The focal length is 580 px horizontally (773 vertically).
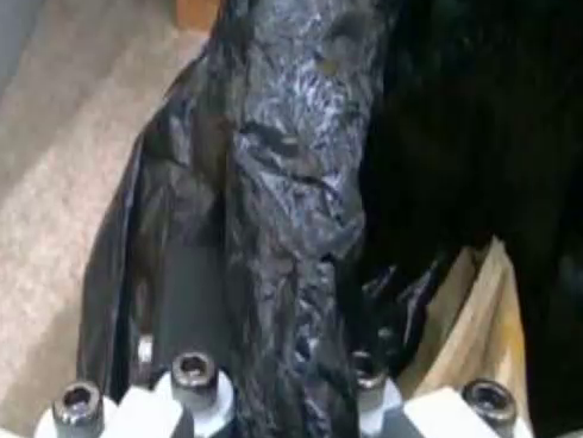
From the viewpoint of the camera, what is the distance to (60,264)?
0.500 metres

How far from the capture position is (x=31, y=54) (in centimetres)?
68.4

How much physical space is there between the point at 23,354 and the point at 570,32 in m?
0.408

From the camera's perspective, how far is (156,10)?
778 mm

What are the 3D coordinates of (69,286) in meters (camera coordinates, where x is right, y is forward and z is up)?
(-0.195, 0.487, -0.044)

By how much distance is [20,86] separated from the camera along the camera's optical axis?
0.643m

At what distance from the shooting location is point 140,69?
2.267 ft

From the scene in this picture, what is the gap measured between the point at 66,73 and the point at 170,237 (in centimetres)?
61.3

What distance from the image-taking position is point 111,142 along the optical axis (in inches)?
23.86

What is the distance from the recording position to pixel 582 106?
0.211m

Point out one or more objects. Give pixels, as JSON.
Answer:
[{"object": "crinkly black bag", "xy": [296, 88]}]

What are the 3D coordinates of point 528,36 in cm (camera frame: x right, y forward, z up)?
(6.9, 18.7, 4.1)

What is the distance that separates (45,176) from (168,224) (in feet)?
1.600

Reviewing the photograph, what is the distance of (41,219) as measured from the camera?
527 millimetres

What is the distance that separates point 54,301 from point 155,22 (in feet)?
1.242
